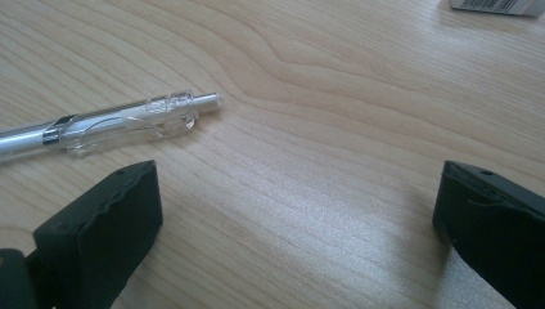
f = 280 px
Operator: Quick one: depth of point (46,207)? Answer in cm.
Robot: 9.8
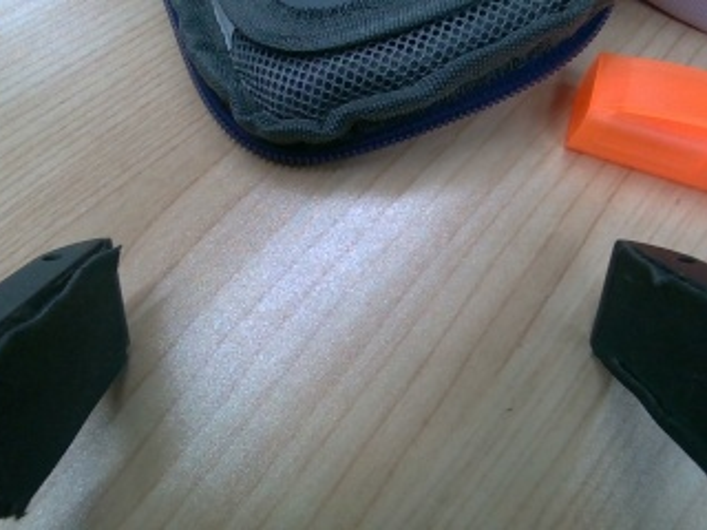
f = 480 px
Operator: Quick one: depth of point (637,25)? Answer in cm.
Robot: 13.6
